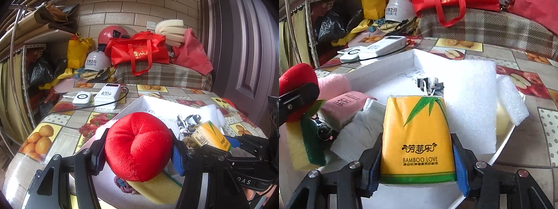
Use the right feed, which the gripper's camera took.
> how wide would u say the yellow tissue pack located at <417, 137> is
0.048 m
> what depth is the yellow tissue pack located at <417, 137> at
0.100 m
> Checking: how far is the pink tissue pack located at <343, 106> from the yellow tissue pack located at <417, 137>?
0.110 m
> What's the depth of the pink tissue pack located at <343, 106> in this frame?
0.162 m
